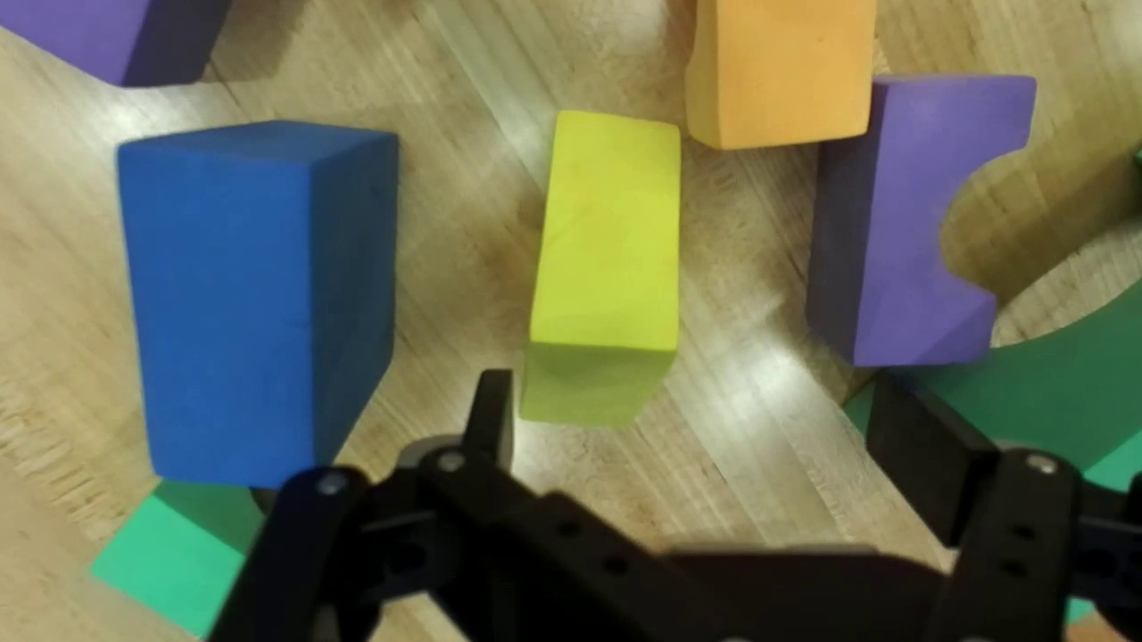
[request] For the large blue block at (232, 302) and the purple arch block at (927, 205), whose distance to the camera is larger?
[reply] The purple arch block.
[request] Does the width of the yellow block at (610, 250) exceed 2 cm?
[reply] Yes.
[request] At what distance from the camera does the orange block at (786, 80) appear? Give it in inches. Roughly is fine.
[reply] 6 in.
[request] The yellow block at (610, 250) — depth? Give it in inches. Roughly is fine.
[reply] 7 in.
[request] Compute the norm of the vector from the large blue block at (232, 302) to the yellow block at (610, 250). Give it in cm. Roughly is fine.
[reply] 9 cm.
